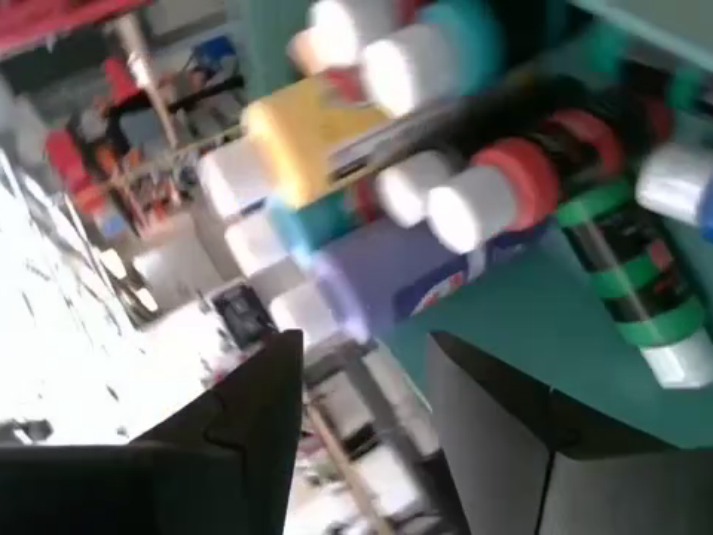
**Question:** Could you estimate how far the green-banded tube @ (648, 297) is from the fingertips of the gripper?
**Answer:** roughly 15.6 centimeters

**Question:** Which way and how far, horizontally and vertically, to line the fingers up with the bottles @ (334, 134)?
**Answer:** left by 0.6 centimeters, up by 4.1 centimeters

**Question:** Distance from the jaw tips to the bottles @ (334, 134) along the approach axis?
**Answer:** roughly 10.5 centimeters

